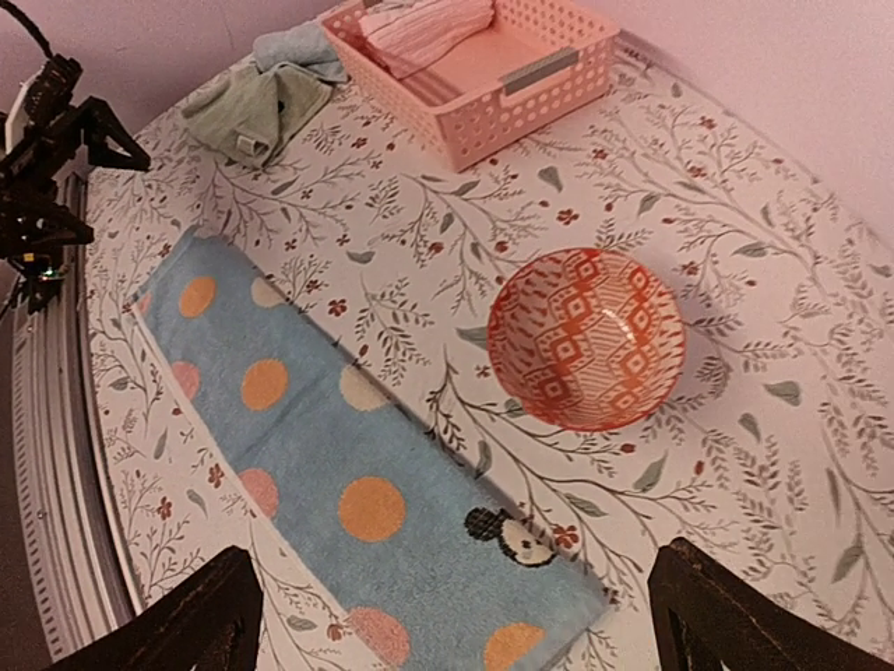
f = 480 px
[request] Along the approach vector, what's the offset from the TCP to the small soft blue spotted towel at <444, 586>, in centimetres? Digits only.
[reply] 11.1
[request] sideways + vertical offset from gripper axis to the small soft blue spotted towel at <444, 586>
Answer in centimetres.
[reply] 0.3 left, 16.6 down
